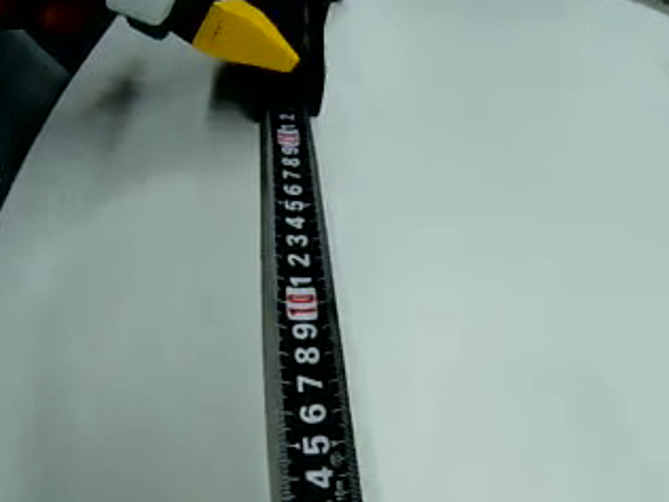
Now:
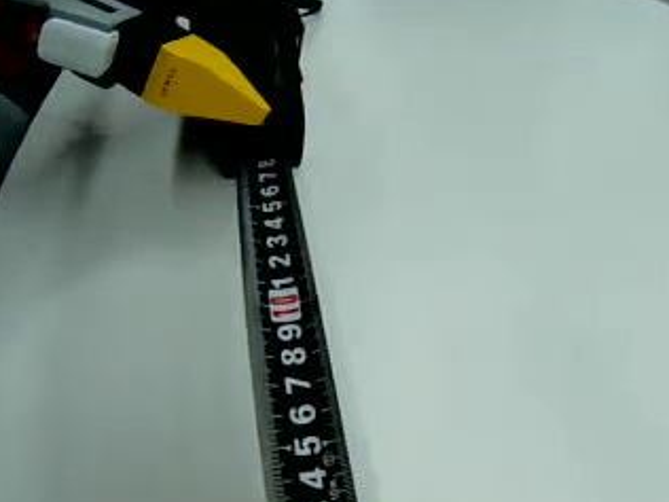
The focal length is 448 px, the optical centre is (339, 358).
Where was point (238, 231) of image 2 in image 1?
[260, 167]
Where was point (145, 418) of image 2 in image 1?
[164, 304]
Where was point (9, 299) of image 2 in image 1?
[44, 214]
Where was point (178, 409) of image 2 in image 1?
[196, 298]
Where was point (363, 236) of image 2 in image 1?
[369, 175]
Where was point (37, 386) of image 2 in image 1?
[64, 281]
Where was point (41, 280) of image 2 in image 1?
[76, 199]
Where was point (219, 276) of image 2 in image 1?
[241, 199]
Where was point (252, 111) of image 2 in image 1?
[284, 60]
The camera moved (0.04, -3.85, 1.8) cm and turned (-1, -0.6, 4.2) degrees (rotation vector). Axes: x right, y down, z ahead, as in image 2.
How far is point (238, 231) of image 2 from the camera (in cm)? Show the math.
Match in image 1: (260, 167)
Lens distortion: too large to triangulate
Depth ≈ 17.8 cm
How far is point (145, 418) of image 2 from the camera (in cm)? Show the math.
Match in image 1: (164, 304)
Lens distortion: too large to triangulate
Depth ≈ 14.2 cm
